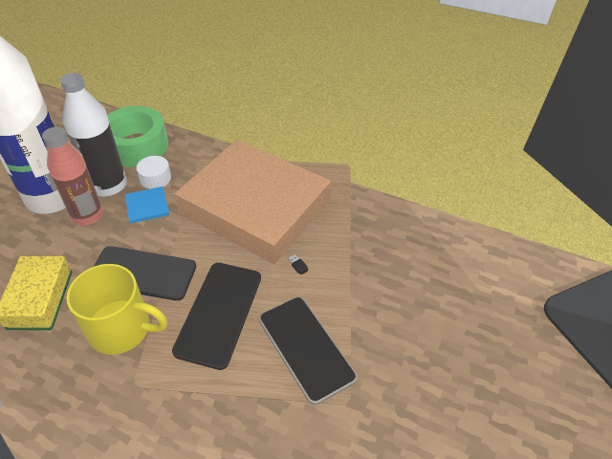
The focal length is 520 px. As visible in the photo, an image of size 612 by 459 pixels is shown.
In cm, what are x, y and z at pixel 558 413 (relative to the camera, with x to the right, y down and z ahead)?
(29.5, 21.6, 62.1)

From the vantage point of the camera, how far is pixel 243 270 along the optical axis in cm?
73.2

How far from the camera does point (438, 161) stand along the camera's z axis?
2.36 m

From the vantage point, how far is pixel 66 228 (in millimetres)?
785

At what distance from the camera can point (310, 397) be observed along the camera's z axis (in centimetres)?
61.1

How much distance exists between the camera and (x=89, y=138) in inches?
29.35

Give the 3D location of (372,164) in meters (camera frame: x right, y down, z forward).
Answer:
(0.294, -0.288, 2.327)

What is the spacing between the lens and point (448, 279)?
745mm

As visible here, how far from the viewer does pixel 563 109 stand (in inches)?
26.71

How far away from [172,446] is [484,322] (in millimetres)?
423

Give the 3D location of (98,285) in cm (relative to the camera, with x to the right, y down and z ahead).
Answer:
(-26.9, 7.2, 65.7)

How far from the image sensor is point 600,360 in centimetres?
65.8

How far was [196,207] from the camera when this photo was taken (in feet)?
2.52

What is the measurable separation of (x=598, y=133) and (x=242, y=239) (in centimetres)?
47.8

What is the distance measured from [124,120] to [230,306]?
17.11 inches
